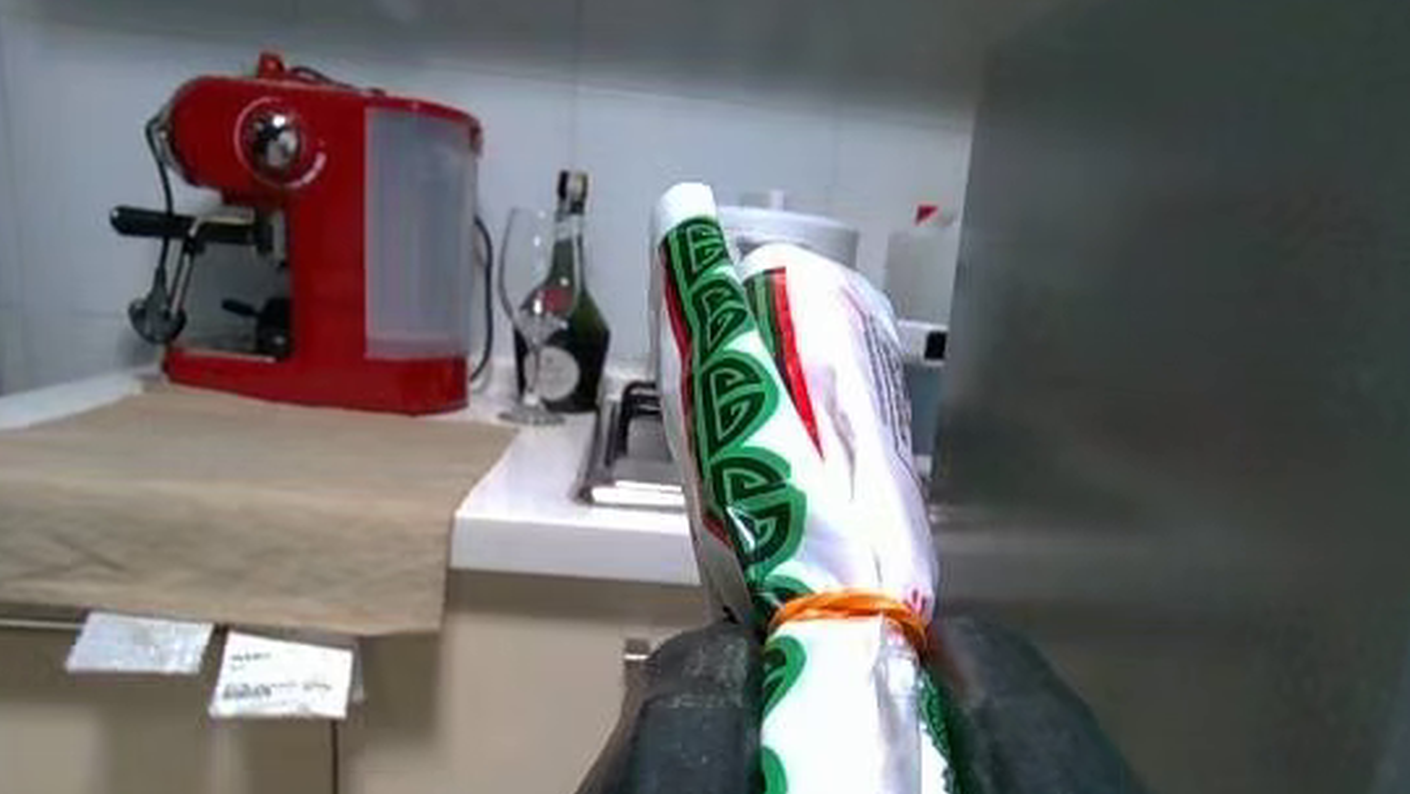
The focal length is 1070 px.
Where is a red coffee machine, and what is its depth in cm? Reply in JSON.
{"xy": [312, 259], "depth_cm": 89.3}
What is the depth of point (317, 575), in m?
0.637
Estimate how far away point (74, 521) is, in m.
0.614
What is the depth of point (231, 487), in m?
0.643
